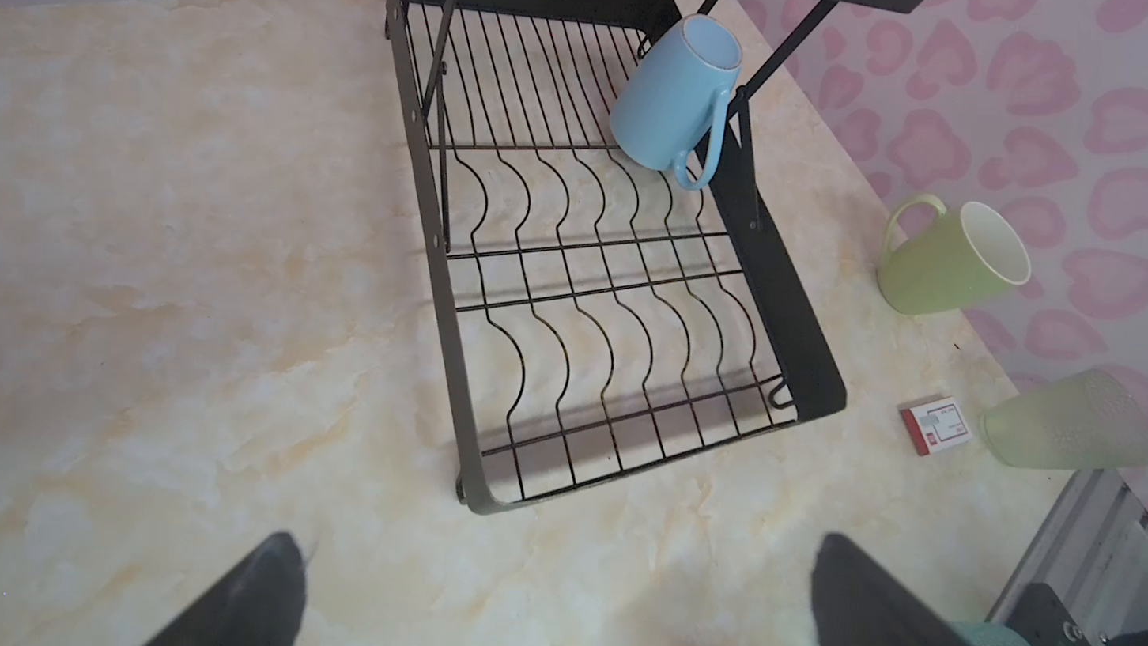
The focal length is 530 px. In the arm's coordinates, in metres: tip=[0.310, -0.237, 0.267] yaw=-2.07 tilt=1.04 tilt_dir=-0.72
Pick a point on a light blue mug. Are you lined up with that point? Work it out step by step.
Light blue mug: pixel (677, 96)
Where the gripper would land if lowered straight down: (393, 585)
Gap right in the image ≈ 0.161 m
Gap up in the image ≈ 0.318 m
Image right, in the arm's axes = (cos(yaw), sin(yaw)) = (cos(-2.07), sin(-2.07)) = (-0.479, -0.878)
Image up, in the arm's axes = (-sin(yaw), cos(yaw)) = (0.878, -0.479)
Move = gap right × image right + gap up × image up = 0.161 × (-0.479, -0.878) + 0.318 × (0.878, -0.479) = (0.202, -0.294) m
New position = tip + move = (0.310, -0.237) + (0.202, -0.294) = (0.512, -0.531) m
Distance to move = √(0.202² + (-0.294)²) = 0.357 m
Lined up (within 0.02 m)? 0.357 ≥ 0.02, so no
